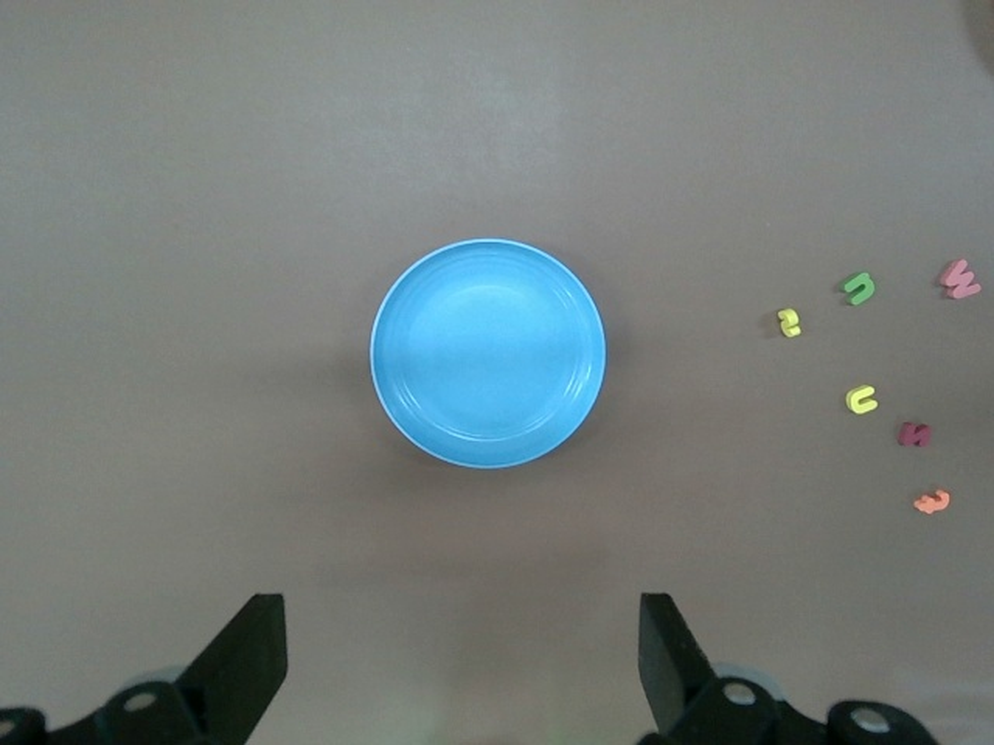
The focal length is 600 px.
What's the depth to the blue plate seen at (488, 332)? I'd estimate 51.8 cm.
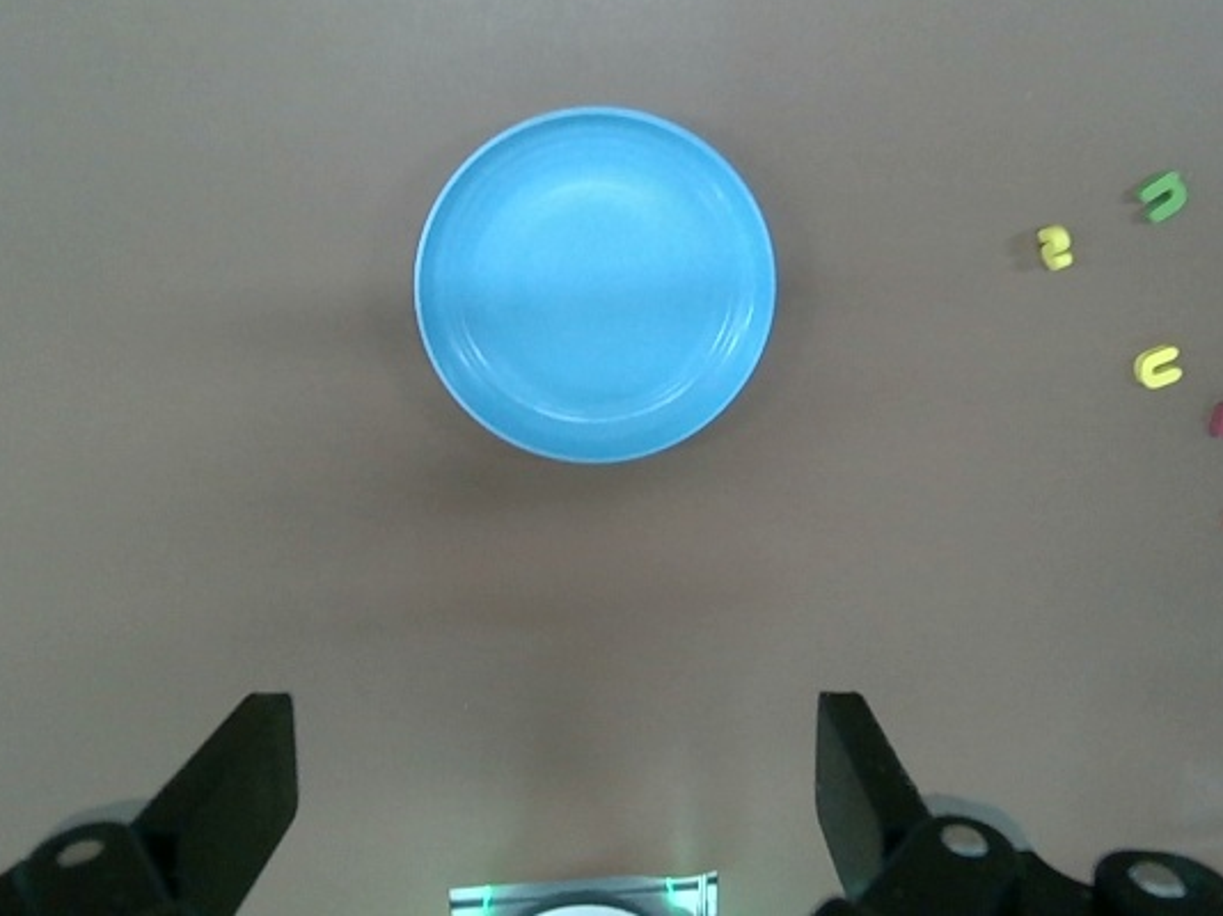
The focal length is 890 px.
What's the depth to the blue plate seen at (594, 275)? I'd estimate 50.1 cm.
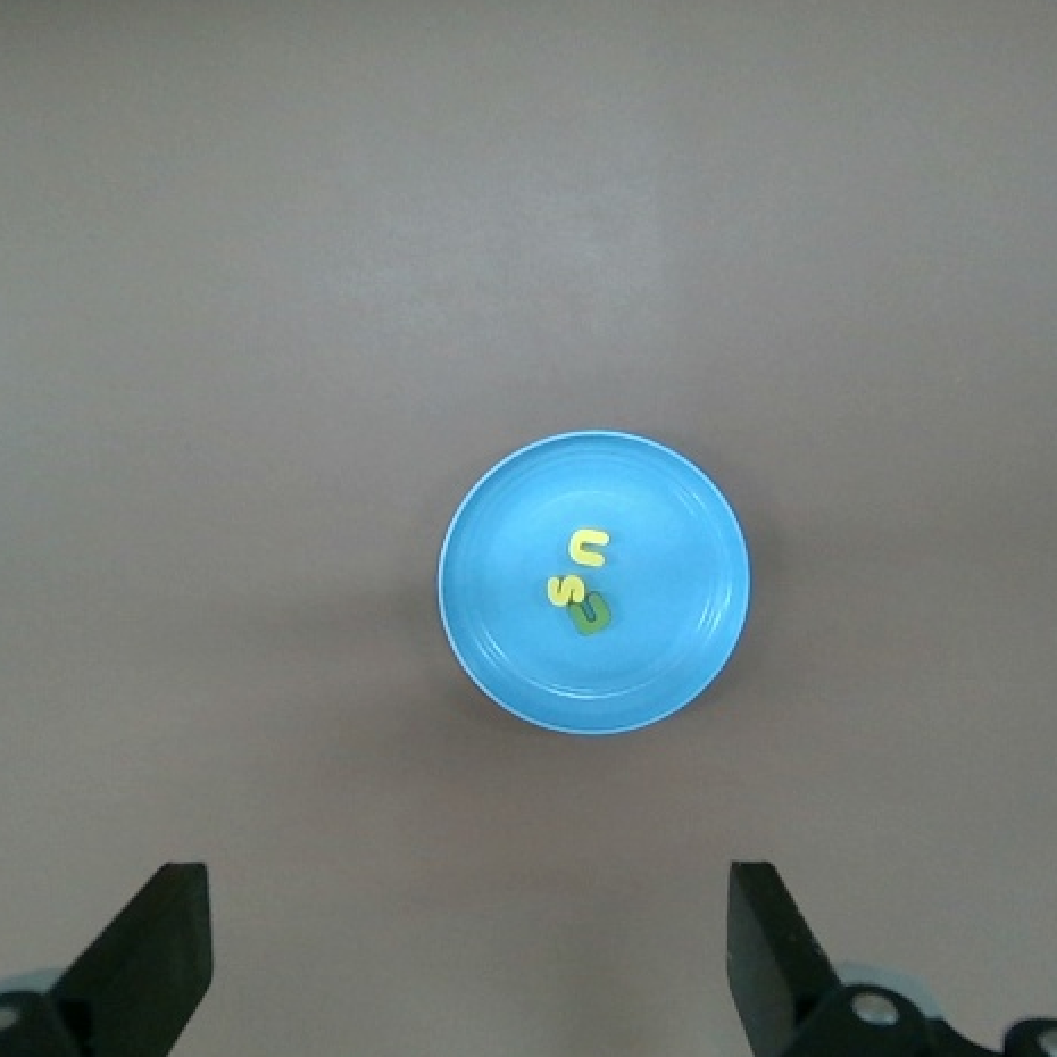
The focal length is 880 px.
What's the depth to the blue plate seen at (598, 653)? I'd estimate 58.3 cm.
